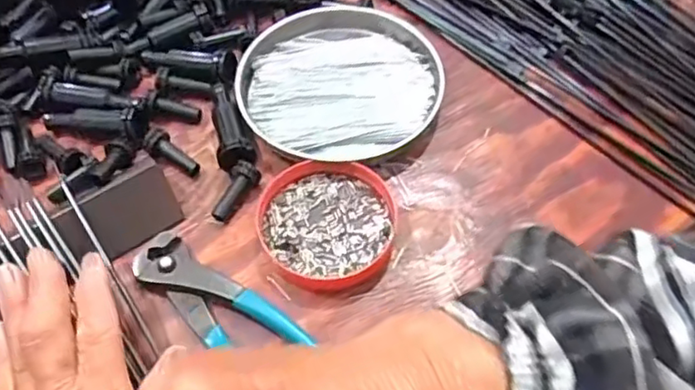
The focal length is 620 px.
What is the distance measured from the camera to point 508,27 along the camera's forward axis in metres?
0.455

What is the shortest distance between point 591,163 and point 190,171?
0.251m

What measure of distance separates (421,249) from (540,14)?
0.207 meters

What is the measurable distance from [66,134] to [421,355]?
316 millimetres

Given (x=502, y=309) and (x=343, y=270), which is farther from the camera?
(x=343, y=270)

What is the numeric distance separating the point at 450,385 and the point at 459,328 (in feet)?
0.080

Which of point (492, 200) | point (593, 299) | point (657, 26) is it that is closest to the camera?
point (593, 299)

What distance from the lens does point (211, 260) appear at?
360 mm

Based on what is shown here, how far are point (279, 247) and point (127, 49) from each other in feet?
0.632

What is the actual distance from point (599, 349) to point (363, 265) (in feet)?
0.578

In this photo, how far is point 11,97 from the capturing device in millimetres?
414

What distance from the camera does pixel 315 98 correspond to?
0.415 m

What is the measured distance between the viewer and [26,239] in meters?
0.337

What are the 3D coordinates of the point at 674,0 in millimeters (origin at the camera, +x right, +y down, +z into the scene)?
(229, -136, 450)

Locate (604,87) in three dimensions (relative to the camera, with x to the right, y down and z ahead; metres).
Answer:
(0.171, -0.071, 0.424)

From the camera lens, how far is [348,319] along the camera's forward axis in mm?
335

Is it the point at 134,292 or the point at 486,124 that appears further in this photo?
the point at 486,124

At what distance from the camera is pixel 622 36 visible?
0.435 metres

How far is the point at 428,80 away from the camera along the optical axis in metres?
0.420

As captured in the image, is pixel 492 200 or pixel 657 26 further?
pixel 657 26

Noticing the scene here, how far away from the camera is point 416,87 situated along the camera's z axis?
41.8 cm

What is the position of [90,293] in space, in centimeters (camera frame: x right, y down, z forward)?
(-12.8, 4.9, 30.2)

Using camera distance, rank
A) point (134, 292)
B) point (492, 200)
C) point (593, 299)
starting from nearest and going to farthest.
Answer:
1. point (593, 299)
2. point (134, 292)
3. point (492, 200)
